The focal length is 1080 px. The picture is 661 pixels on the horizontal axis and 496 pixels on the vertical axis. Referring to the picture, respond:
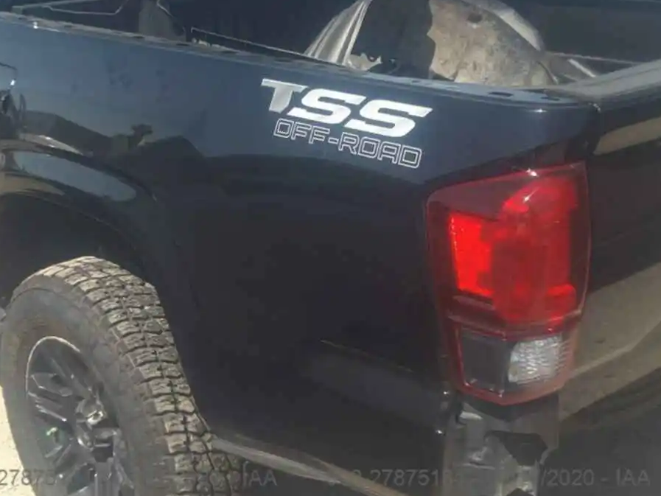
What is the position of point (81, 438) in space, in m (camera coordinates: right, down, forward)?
(-0.68, 0.52, 2.96)

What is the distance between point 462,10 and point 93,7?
1.15 metres

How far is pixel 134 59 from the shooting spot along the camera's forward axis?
2556mm

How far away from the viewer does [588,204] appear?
202 centimetres

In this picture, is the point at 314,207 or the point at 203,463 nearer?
the point at 314,207

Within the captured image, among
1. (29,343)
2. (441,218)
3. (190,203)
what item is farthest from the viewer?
(29,343)

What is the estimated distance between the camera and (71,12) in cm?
315

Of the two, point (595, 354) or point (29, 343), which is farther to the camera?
point (29, 343)

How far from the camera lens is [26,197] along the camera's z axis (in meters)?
3.01

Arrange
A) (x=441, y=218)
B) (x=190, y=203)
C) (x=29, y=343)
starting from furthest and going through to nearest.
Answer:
(x=29, y=343) > (x=190, y=203) > (x=441, y=218)

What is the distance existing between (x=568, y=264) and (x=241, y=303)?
2.45 ft

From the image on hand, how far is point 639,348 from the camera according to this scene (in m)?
2.33

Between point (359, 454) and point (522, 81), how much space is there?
4.87 feet

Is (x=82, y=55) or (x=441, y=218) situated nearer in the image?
(x=441, y=218)

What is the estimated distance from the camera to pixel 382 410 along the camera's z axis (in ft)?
7.24

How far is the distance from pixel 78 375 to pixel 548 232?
149 centimetres

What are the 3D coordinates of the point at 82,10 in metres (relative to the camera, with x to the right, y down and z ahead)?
(-0.76, -0.72, 3.25)

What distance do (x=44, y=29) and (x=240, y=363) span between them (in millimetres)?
1075

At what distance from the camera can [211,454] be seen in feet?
8.76

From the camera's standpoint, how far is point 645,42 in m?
3.72

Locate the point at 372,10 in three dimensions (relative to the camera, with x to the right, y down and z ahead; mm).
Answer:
(134, -759, 3430)

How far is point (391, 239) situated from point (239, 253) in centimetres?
42

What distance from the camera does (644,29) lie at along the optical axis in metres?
3.71
